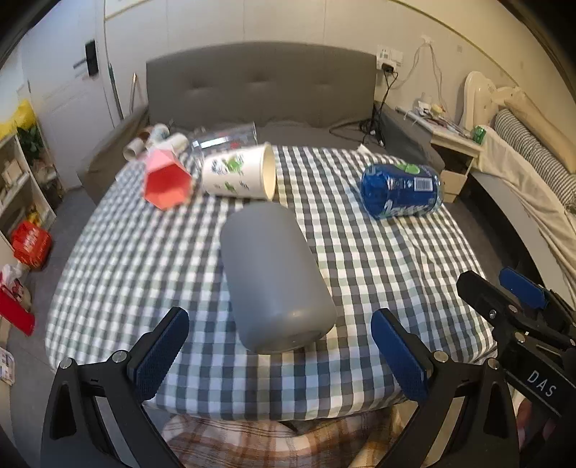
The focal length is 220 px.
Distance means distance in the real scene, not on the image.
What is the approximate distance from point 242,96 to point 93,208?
1181 mm

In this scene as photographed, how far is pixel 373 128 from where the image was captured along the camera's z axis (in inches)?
37.00

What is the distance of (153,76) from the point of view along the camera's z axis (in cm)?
72.7

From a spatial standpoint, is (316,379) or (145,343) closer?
(145,343)

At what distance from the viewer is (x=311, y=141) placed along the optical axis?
856 millimetres

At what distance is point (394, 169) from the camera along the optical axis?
0.234m

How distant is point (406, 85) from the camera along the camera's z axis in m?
0.882

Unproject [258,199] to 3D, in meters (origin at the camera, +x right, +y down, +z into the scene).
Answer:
(-0.028, -0.062, 0.284)

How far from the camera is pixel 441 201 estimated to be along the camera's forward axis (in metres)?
0.241

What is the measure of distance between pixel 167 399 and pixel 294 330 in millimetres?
126

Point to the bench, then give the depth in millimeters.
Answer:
(378, 259), 227 millimeters

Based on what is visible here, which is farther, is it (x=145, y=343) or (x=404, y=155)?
(x=404, y=155)

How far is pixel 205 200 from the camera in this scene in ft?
0.932

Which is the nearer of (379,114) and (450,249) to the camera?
(450,249)

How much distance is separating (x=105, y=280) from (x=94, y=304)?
0.106 ft

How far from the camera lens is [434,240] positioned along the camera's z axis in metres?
0.250

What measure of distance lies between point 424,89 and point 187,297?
1563mm

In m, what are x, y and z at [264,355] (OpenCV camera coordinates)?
(-0.012, 0.087, 0.163)
